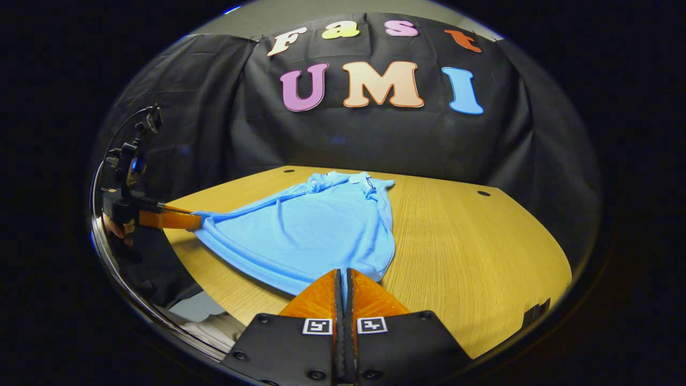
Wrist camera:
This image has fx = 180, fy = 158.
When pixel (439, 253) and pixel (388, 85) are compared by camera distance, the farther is pixel (388, 85).
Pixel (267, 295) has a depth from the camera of 15.8 cm.
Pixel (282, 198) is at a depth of 43.6 cm.
